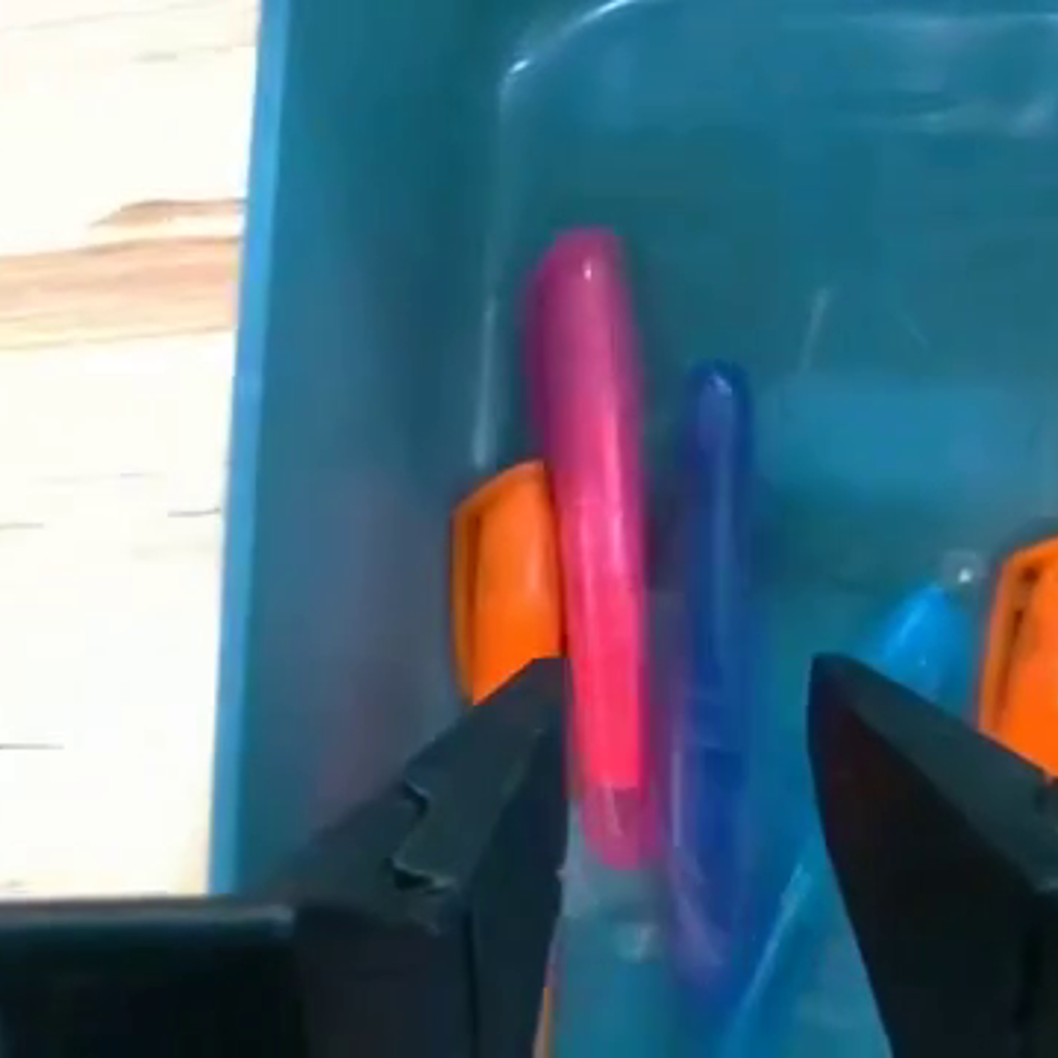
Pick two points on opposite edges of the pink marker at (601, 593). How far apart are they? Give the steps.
True size ≈ 8.9 cm
Endpoints: (571, 234), (624, 867)
Size in pixels = √((624 − 571)² + (867 − 234)²) = 635 px
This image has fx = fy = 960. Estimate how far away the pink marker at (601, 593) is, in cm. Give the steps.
Distance from the camera = focal length × true size ÷ size in pixels = 960 × 8.9 ÷ 635 = 13.5 cm
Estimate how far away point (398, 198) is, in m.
0.120
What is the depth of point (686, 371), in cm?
13.8
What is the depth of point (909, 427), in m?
0.136
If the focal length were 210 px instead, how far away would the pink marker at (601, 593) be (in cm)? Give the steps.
Distance from the camera = focal length × true size ÷ size in pixels = 210 × 8.9 ÷ 635 = 2.9 cm
